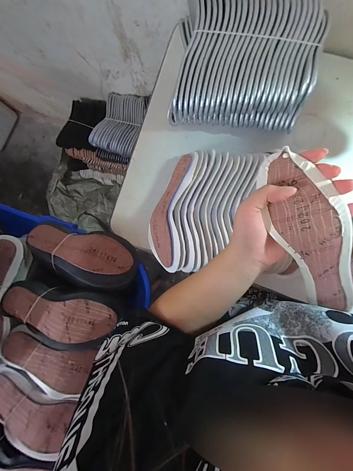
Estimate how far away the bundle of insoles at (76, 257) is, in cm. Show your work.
Edge pixels: (26, 242), (139, 263)
Physical size ~ 23.4 cm
Size in the image = sqrt((139 - 26)**2 + (263 - 242)**2) = 115 px
Focal length ~ 220 px
Depth = focal length * physical size / size in the image = 220 * 23.4 / 115 = 44.8 cm
